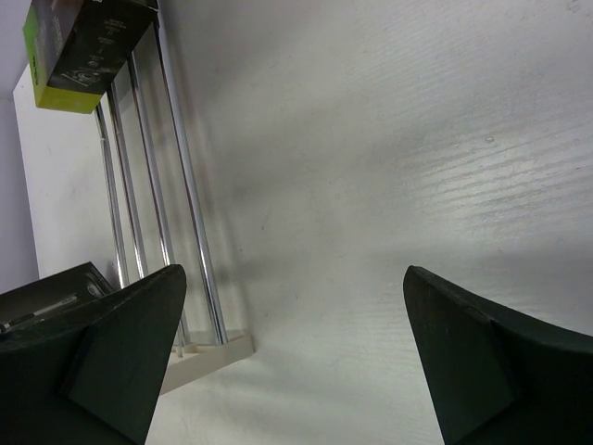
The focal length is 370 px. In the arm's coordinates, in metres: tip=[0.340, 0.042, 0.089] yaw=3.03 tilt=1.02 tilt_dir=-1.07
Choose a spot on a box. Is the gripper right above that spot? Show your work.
Box: pixel (79, 41)
Where the gripper would land: (389, 243)
Error right in the image ~ -0.252 m
Error up in the image ~ 0.156 m
Image right, in the arm's axes = (cos(yaw), sin(yaw)) = (cos(3.03), sin(3.03)) = (-0.994, 0.111)
Image up, in the arm's axes = (-sin(yaw), cos(yaw)) = (-0.111, -0.994)
Move = error right * image right + error up * image up = -0.252 * (-0.994, 0.111) + 0.156 * (-0.111, -0.994) = (0.233, -0.183) m
Goal = tip + move = (0.340, 0.042) + (0.233, -0.183) = (0.573, -0.141) m
Distance to move = sqrt(0.233**2 + (-0.183)**2) = 0.296 m
Lined up (within 0.02 m)? 0.296 >= 0.02, so no
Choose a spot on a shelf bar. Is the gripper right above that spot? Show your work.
Shelf bar: pixel (207, 269)
Where the gripper would land: (389, 243)
Error right in the image ~ -0.145 m
Error up in the image ~ -0.033 m
Image right, in the arm's axes = (cos(yaw), sin(yaw)) = (cos(3.03), sin(3.03)) = (-0.994, 0.111)
Image up, in the arm's axes = (-sin(yaw), cos(yaw)) = (-0.111, -0.994)
Move = error right * image right + error up * image up = -0.145 * (-0.994, 0.111) + (-0.033) * (-0.111, -0.994) = (0.148, 0.017) m
Goal = tip + move = (0.340, 0.042) + (0.148, 0.017) = (0.488, 0.059) m
Distance to move = sqrt(0.148**2 + 0.017**2) = 0.149 m
Lined up (within 0.02 m)? 0.149 >= 0.02, so no
